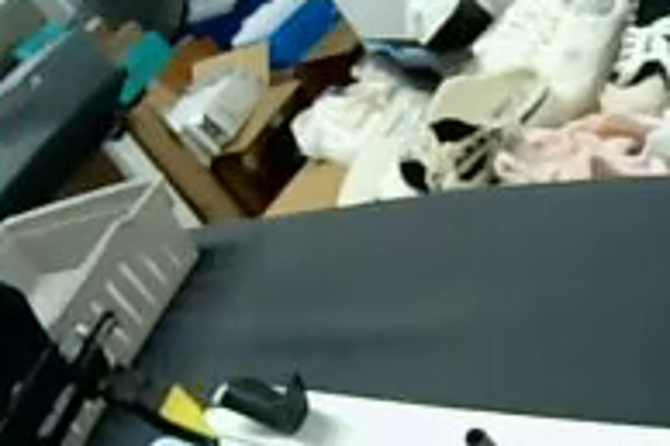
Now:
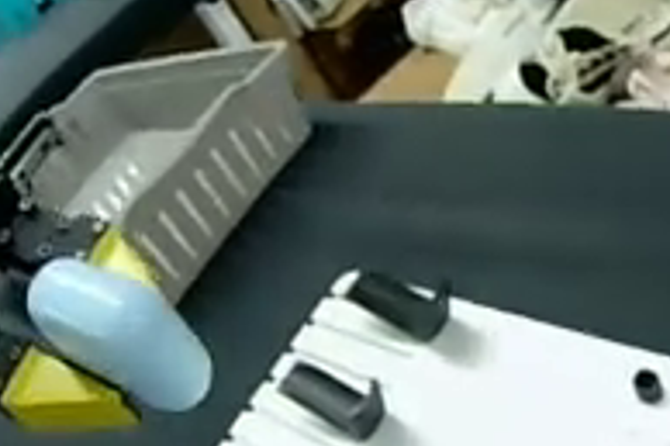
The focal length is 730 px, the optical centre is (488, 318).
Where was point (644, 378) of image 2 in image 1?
[474, 436]
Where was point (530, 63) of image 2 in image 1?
[408, 161]
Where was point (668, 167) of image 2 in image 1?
[500, 239]
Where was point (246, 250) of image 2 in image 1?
[143, 373]
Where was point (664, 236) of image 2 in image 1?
[497, 303]
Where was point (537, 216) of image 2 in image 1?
[386, 303]
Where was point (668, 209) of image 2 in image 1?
[500, 277]
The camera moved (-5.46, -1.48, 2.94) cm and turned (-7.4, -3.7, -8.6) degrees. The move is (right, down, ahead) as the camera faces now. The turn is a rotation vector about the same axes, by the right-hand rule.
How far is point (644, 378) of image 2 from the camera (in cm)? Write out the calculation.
Match in image 1: (474, 436)
Lens distortion: small
With the camera's turn undone = (474, 436) rotated by (7.4, 3.7, 8.6) degrees = (511, 341)
Shift in x = 511 - 644 = -133 px
Pixels from centre = 511 - 488 = 23 px
Depth = (focal length * move right - pixels from centre * move ahead) / shift = (730 * (-5.46) - 23 * 2.94) / (-133) = (-3985.8 - 67.62) / (-133) = -4053.42 / (-133) = 30.5 cm
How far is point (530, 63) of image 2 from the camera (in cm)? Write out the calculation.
Match in image 1: (408, 161)
Lens distortion: too large to triangulate
Estimated depth ≈ 81.7 cm
